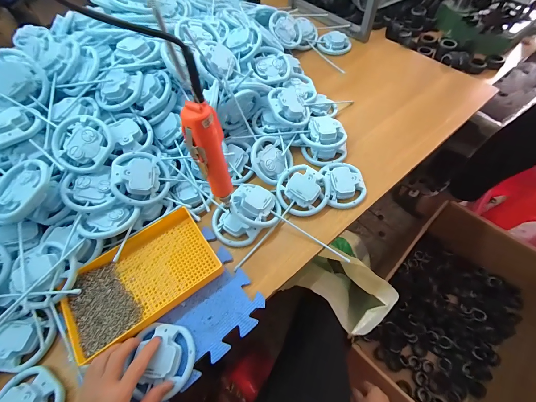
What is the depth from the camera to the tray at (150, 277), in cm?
43.8
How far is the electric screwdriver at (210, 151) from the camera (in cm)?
35.8
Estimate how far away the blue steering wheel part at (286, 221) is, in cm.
49.7
